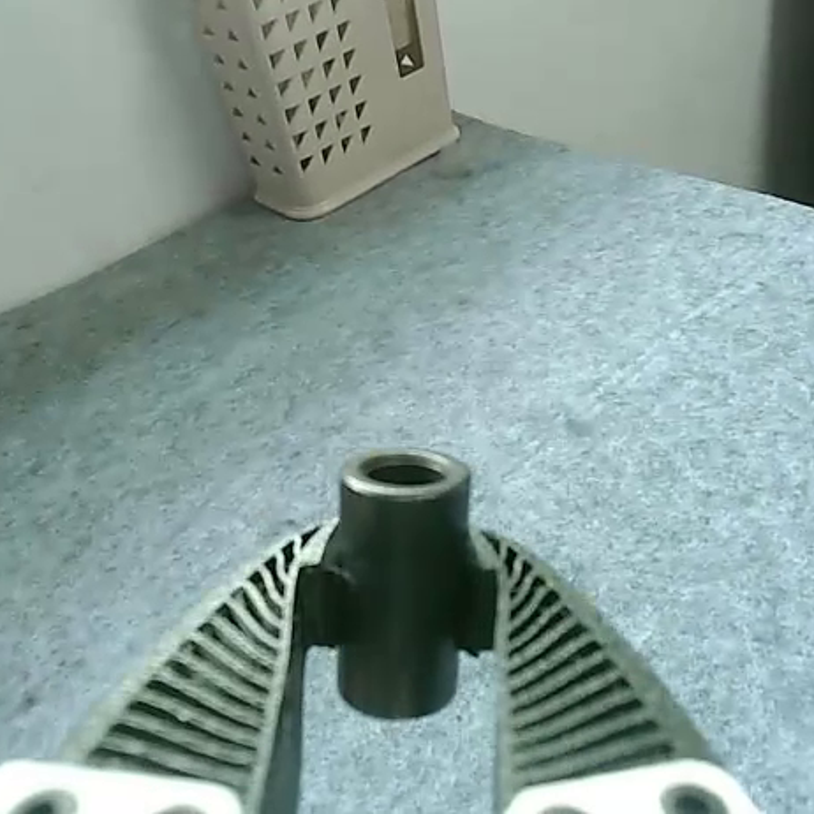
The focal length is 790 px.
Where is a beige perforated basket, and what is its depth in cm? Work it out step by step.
Pixel: (328, 74)
Opposite edges: (224, 98), (443, 62)
Apparent size = sqrt((443 - 224)^2 + (98 - 62)^2) = 222 px
Actual size: about 14.4 cm
Distance = focal length * actual size / apparent size = 790 * 14.4 / 222 = 51.2 cm
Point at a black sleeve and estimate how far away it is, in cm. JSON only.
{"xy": [400, 499], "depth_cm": 10.3}
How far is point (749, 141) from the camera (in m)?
1.058
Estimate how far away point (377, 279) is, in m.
0.440
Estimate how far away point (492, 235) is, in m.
0.460
